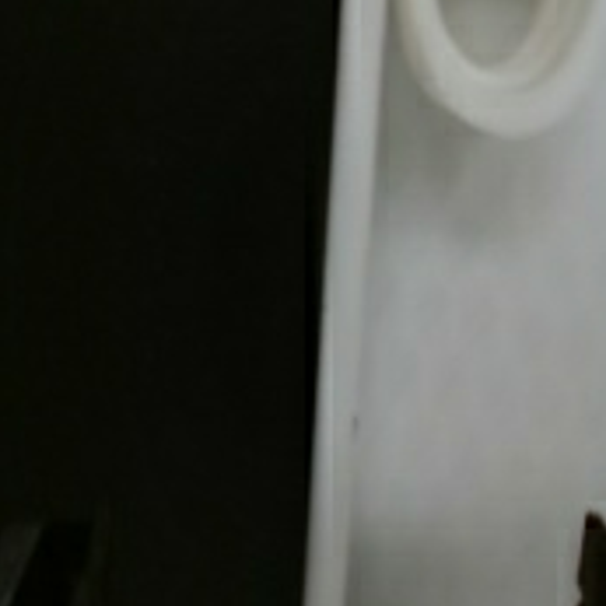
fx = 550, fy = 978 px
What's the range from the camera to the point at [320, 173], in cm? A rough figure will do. The point at [320, 173] sits about 12 cm away.
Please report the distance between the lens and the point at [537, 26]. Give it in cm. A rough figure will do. Approximately 11 cm.
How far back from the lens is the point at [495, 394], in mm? Close to 128 mm.
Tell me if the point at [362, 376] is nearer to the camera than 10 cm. No.
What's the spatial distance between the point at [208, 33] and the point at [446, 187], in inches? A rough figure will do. Roughly 2 in in a straight line.
